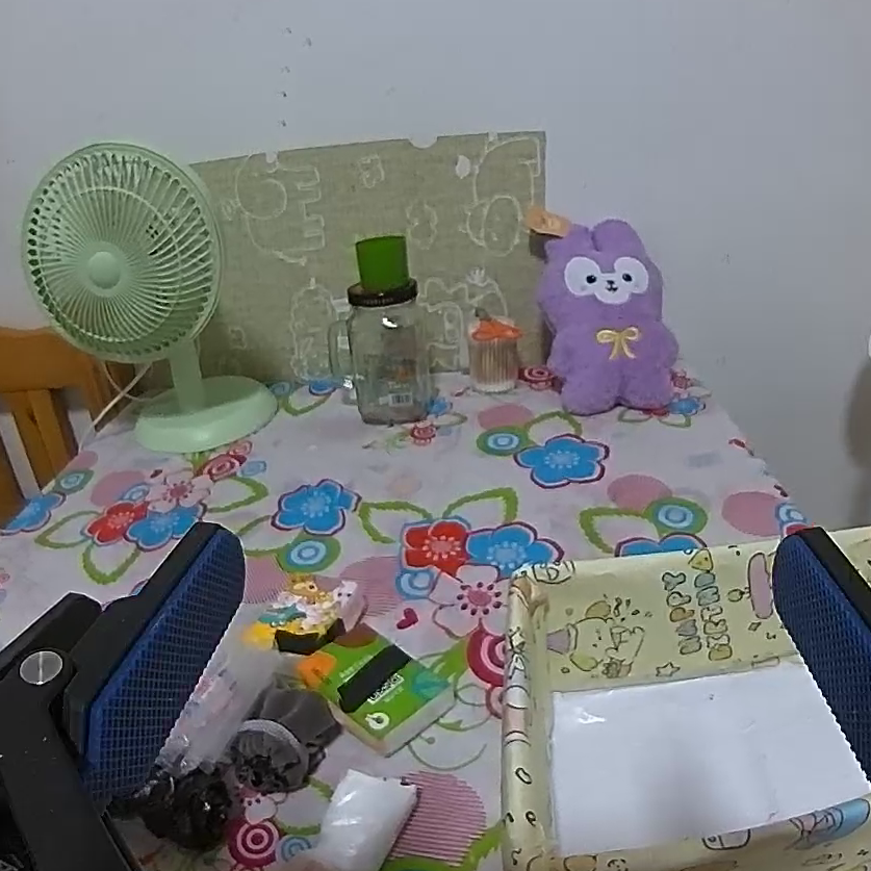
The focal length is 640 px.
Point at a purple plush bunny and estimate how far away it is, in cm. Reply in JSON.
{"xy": [601, 286], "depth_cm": 66.6}
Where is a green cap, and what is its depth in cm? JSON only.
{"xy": [382, 258], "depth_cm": 61.3}
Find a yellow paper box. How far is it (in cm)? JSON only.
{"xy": [595, 624], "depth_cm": 28.8}
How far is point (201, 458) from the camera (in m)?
0.595
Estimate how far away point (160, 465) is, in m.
0.581
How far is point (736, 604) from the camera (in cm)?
28.7
